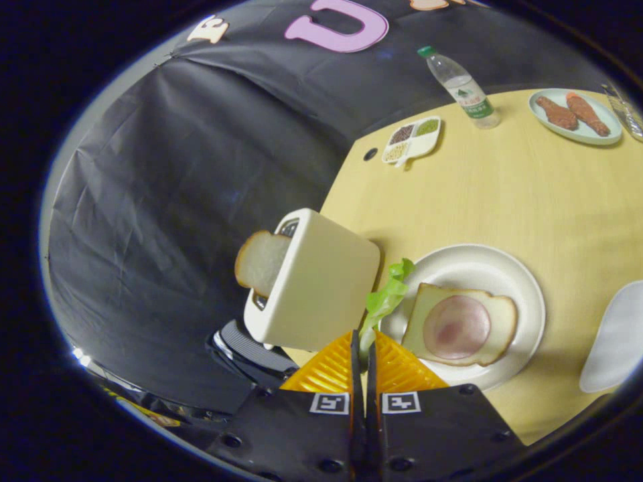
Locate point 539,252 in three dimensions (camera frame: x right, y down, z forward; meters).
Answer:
(0.249, 0.013, 0.161)

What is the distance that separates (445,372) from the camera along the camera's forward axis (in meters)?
0.19

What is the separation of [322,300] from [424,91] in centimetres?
75.5

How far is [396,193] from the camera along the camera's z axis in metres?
0.43

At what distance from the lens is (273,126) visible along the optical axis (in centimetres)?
75.0

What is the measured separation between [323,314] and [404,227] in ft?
0.72

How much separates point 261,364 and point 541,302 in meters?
0.83

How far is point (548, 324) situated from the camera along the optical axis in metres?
0.12

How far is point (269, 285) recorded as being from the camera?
0.27 m

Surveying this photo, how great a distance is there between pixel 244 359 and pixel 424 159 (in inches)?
35.25

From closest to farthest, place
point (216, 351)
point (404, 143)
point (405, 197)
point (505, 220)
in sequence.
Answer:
point (505, 220) < point (405, 197) < point (404, 143) < point (216, 351)

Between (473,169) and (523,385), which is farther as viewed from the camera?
(473,169)

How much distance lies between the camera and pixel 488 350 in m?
0.15

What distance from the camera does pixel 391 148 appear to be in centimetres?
50.0

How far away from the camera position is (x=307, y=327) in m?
0.29

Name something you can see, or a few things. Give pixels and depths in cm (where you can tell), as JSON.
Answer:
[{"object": "leafy greens", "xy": [386, 299]}, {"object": "bread", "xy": [461, 325], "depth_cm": 19.3}]

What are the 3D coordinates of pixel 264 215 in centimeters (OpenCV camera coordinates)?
(-22.3, -11.3, 82.4)

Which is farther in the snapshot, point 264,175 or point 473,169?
point 264,175
